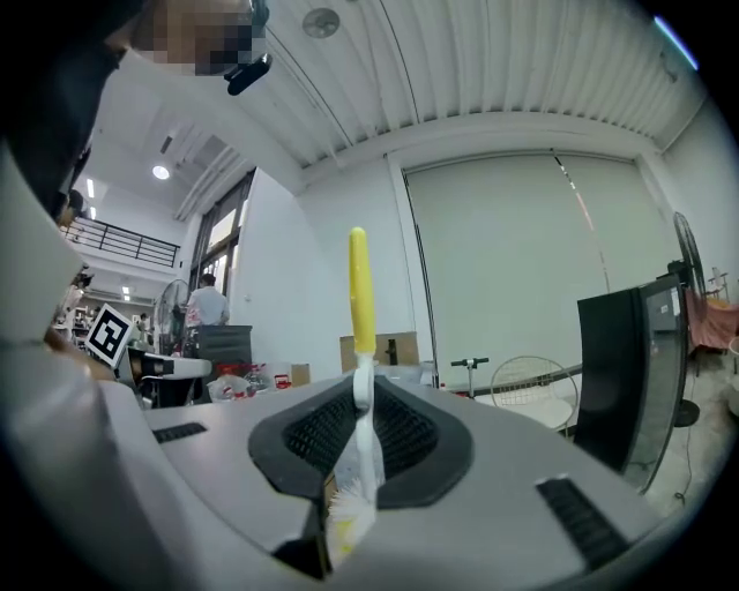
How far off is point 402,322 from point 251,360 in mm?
1370

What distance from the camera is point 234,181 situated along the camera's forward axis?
3.453 metres

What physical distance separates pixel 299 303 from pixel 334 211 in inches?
37.88

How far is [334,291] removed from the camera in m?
1.489

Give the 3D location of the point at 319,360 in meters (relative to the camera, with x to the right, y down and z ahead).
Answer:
(-0.435, 0.600, 1.436)

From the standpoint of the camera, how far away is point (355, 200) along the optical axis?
5.169ft

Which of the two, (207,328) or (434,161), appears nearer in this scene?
(207,328)

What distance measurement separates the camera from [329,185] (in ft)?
5.683

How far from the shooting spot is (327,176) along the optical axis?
173.4cm

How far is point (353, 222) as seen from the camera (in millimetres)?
1536

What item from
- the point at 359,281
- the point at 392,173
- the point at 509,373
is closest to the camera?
the point at 359,281

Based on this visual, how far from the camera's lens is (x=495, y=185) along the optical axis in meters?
1.268

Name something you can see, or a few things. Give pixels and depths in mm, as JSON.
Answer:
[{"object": "brush", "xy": [360, 292], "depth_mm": 112}]

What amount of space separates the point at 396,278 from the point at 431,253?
0.400 metres

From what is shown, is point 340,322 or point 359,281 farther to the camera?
point 340,322

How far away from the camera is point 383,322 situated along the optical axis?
129.7 centimetres

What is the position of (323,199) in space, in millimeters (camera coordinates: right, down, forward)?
(-486, -1002, 1720)

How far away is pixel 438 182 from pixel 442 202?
241 mm
